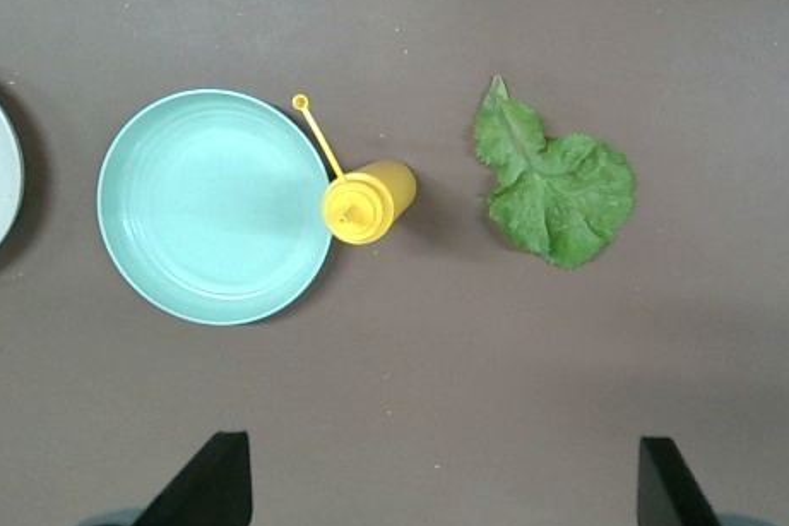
Which of the ruffled green lettuce leaf at <557, 182> or the yellow squeeze bottle at <367, 203> does not have the other one to its left, from the camera's view?
the yellow squeeze bottle
Were the wrist camera rolled upside down about its lens axis, would the yellow squeeze bottle at <367, 203> show up to the left or right of the ruffled green lettuce leaf at <557, 182>?
right
